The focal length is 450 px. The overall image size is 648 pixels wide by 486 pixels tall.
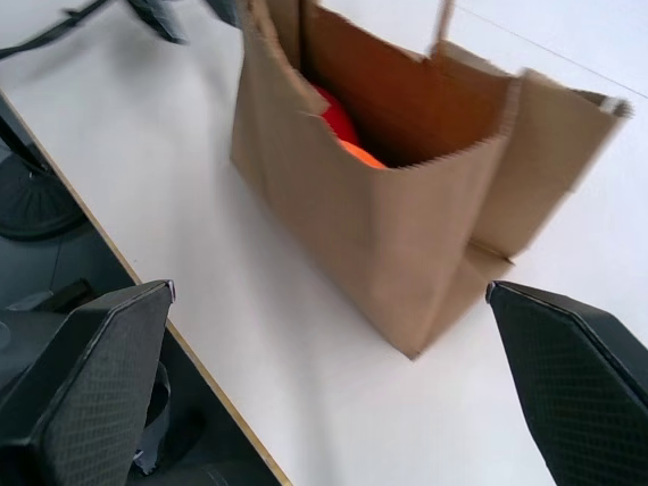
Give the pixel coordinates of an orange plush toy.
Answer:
(362, 153)

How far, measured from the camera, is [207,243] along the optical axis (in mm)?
300

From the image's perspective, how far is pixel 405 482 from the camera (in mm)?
224

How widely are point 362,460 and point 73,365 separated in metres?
0.20

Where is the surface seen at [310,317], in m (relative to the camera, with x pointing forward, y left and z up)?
(0.269, 0.008, -0.045)

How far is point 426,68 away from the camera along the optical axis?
0.643 feet

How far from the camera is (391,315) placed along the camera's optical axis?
8.99 inches

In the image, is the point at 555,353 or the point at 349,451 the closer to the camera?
the point at 555,353

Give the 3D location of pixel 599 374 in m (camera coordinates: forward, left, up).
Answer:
(0.067, -0.040, -0.019)

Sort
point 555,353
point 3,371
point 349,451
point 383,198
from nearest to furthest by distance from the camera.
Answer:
point 555,353
point 383,198
point 349,451
point 3,371

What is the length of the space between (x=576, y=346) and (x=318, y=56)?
0.22 metres

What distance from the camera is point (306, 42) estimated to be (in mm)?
248

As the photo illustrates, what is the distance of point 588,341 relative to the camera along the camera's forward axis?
7.0 centimetres

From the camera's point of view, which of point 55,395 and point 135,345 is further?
point 135,345

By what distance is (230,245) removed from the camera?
11.72 inches

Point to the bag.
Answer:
[401,204]

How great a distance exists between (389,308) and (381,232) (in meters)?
0.06

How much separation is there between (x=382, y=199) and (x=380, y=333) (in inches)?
4.63

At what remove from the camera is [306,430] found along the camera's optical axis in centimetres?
23.8

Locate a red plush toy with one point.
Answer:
(334, 115)
